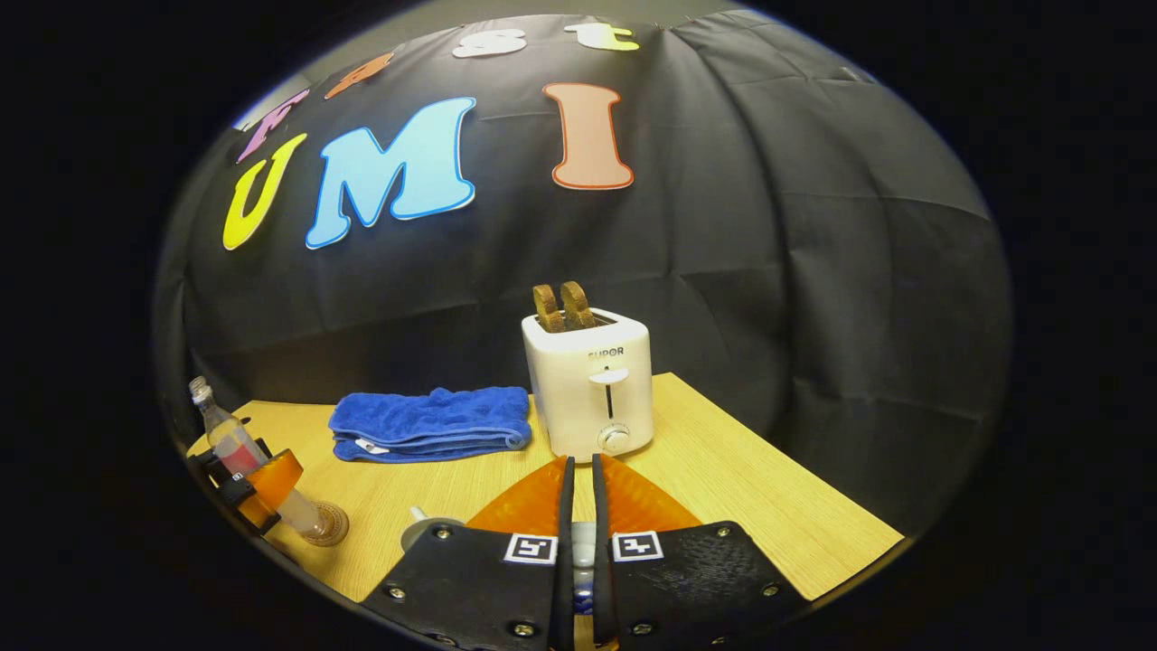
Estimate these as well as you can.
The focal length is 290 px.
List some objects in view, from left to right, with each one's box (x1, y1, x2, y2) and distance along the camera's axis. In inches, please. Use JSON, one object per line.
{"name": "blue towel", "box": [329, 387, 531, 463], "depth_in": 14.3}
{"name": "white toaster", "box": [522, 307, 653, 463], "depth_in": 11.0}
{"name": "toast slice", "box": [532, 285, 566, 333], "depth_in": 13.7}
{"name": "toast slice", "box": [560, 280, 596, 330], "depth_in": 14.2}

